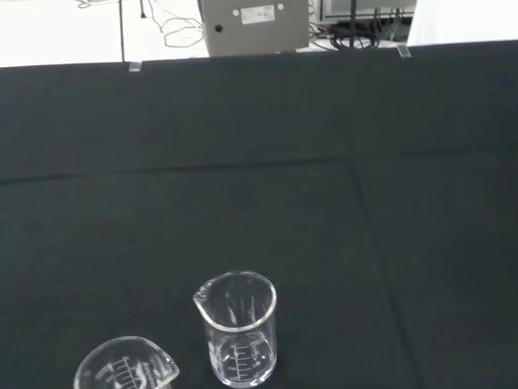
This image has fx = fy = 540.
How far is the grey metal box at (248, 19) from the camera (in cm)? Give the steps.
Physical size ≈ 39.0 cm
Endpoints: (202, 20), (307, 18)
Apparent size = √((307 − 202)² + (20 − 18)²) = 105 px
Distance from the camera = focal length × physical size / apparent size = 540 × 39.0 / 105 = 200.6 cm
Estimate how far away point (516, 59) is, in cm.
100.4
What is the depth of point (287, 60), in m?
1.007
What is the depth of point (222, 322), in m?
0.505
